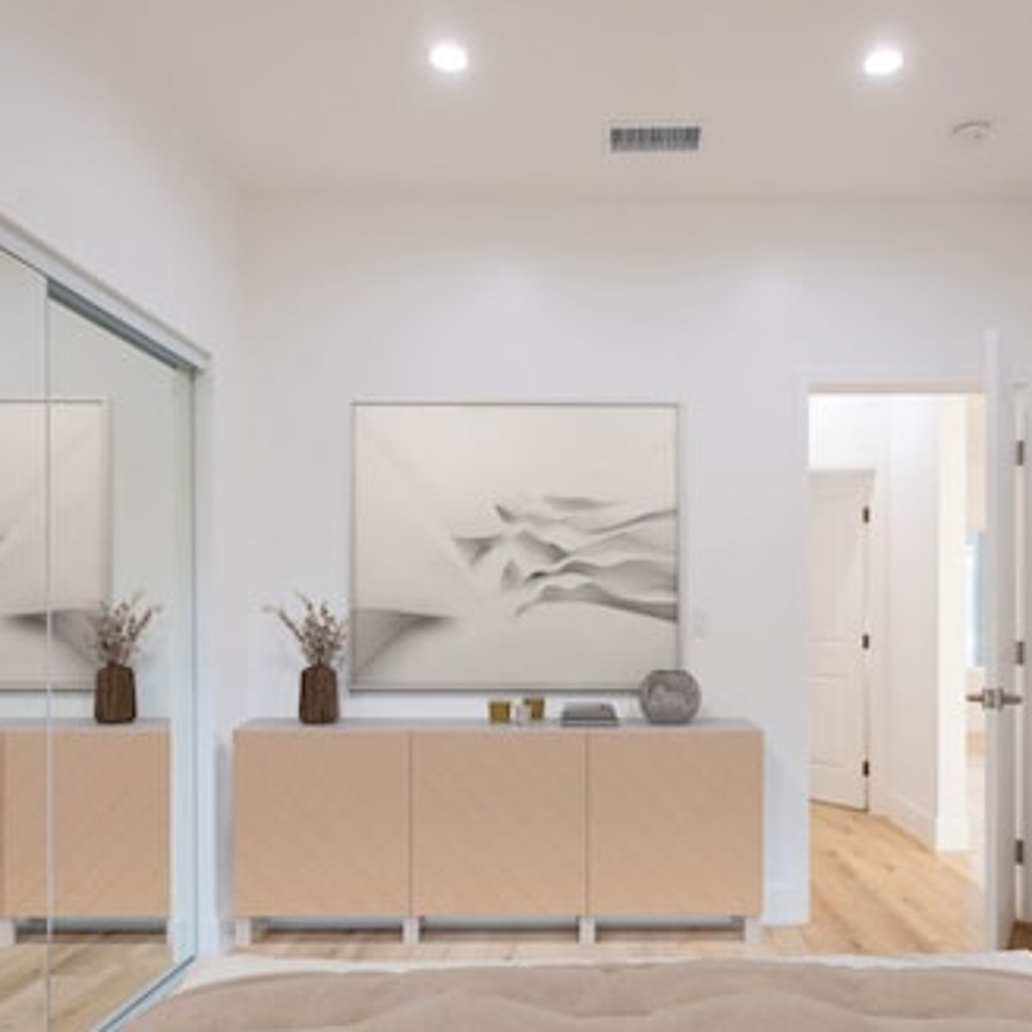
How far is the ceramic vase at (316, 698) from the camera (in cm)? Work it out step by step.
Edges: (319, 663), (319, 726)
True size: about 24.0 cm
Size in pixels = 726 - 663 = 63 px
Focal length: about 980 px
Depth = focal length * true size / size in pixels = 980 * 24.0 / 63 = 373.3 cm
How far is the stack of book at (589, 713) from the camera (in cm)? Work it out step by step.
Edges: (560, 713), (618, 713)
True size: about 22.1 cm
Size in pixels = 618 - 560 = 58 px
Depth = focal length * true size / size in pixels = 980 * 22.1 / 58 = 373.4 cm
